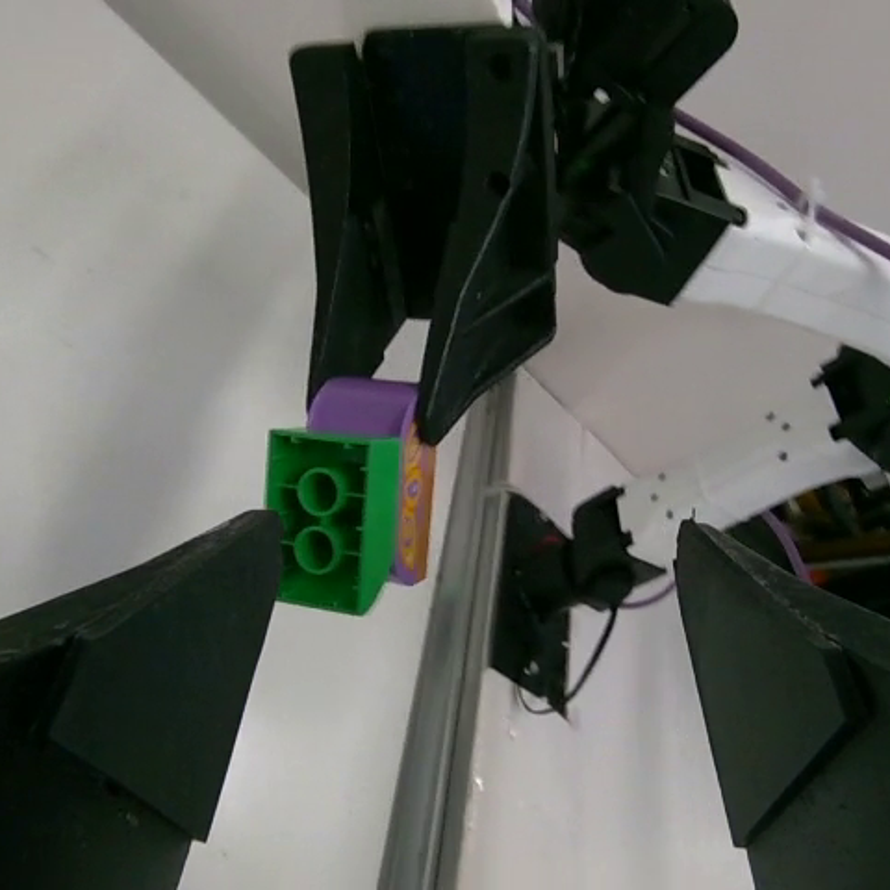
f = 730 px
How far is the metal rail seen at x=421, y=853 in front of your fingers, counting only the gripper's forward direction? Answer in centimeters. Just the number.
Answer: 1.9
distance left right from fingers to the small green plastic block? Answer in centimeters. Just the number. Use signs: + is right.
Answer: -4.2
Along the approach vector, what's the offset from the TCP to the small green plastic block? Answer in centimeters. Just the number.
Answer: 3.9
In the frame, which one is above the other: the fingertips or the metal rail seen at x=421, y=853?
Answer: the fingertips
